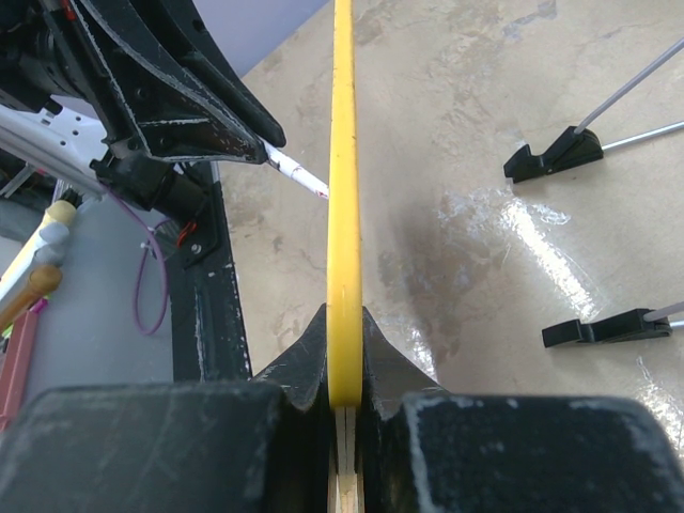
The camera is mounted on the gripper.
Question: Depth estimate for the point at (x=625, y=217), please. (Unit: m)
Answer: About 0.312 m

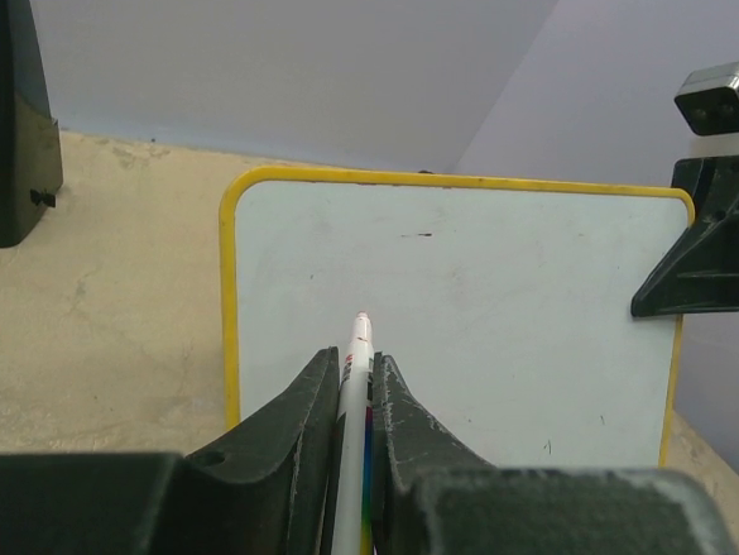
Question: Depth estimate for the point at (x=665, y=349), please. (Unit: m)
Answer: About 0.322 m

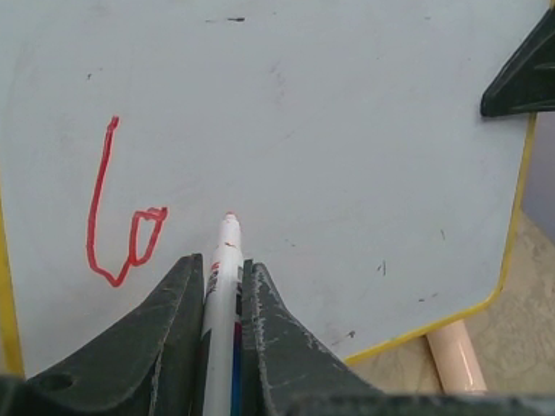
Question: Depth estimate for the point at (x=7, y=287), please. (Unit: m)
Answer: About 0.198 m

